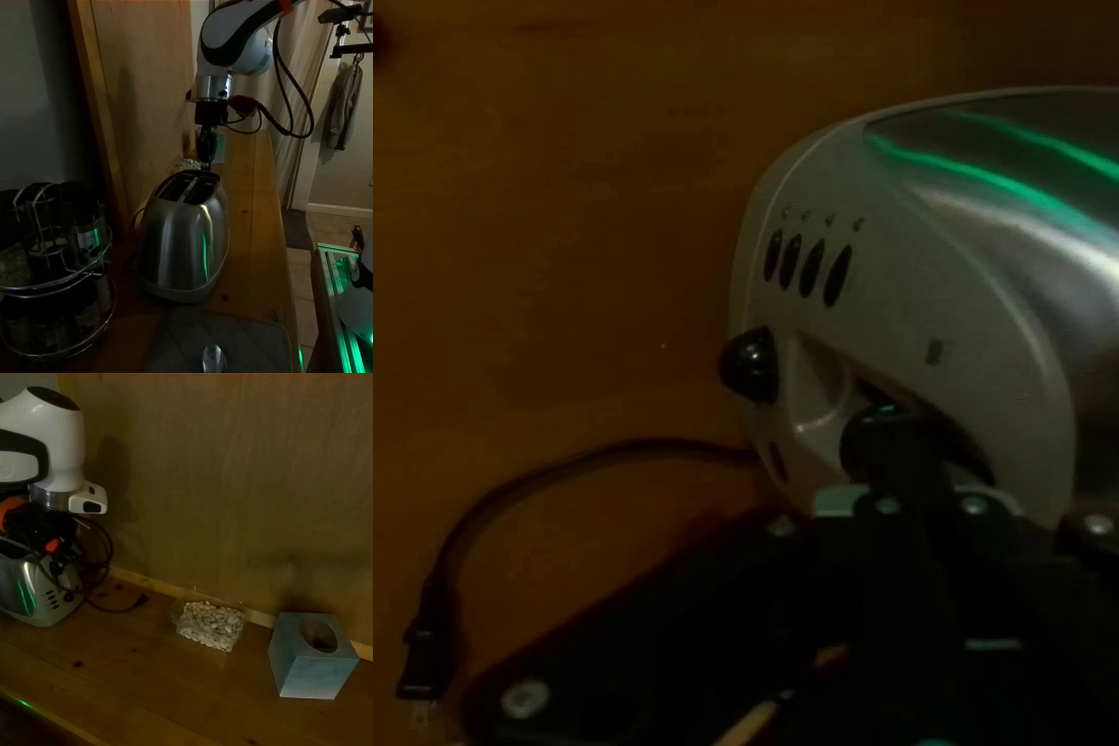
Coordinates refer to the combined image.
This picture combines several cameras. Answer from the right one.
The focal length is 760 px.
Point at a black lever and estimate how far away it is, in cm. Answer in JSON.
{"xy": [863, 441], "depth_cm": 15.8}
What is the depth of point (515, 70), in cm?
26.3
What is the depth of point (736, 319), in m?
0.28
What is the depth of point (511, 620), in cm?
32.9
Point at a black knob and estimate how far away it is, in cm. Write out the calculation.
Location: (750, 364)
Edge pixels: (747, 331), (747, 398)
Size in pixels = 398 - 331 = 67 px
True size: about 2.2 cm
Depth = focal length * true size / size in pixels = 760 * 2.2 / 67 = 25.0 cm
